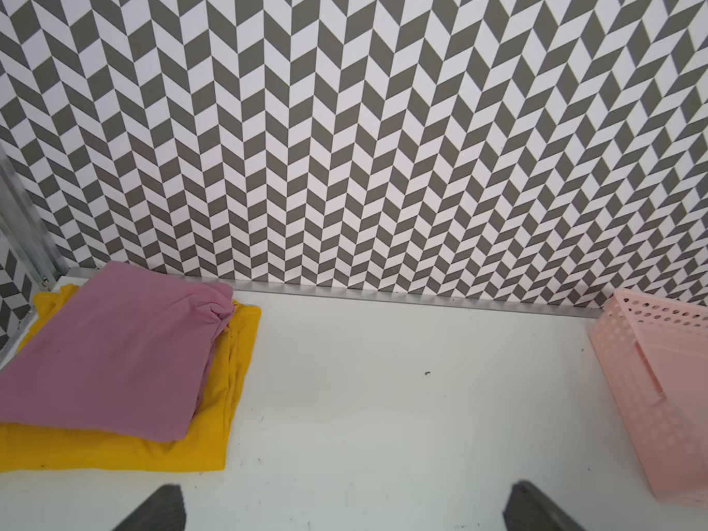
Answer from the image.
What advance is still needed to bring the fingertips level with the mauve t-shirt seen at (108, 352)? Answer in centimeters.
Looks like 22.9cm.
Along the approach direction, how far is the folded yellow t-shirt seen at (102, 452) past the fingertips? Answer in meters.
0.163m.
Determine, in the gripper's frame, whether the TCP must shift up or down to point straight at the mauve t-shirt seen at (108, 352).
You'd move down.
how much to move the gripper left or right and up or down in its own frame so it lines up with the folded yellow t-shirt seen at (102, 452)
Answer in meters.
Move 0.203m to the left and 0.192m down.
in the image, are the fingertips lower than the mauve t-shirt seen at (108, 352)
Yes.
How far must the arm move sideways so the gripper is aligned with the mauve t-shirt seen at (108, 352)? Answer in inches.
8.5in to the left.
